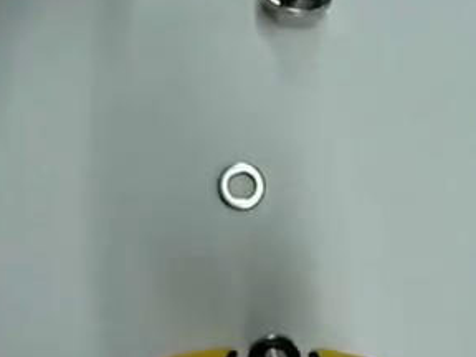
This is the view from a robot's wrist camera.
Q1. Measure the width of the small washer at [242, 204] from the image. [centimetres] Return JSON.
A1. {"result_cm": 1.8}

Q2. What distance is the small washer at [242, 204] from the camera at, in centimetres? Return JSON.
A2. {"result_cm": 14.1}

